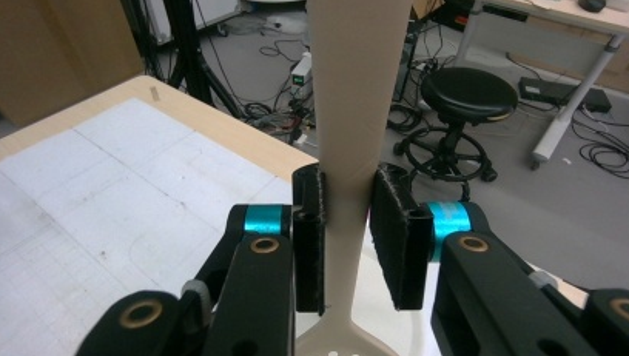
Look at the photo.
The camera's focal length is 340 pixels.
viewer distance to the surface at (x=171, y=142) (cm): 59.7
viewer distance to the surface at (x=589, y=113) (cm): 181.3
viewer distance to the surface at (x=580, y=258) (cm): 119.7
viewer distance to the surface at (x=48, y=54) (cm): 160.1
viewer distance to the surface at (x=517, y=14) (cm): 161.9
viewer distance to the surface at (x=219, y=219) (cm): 48.0
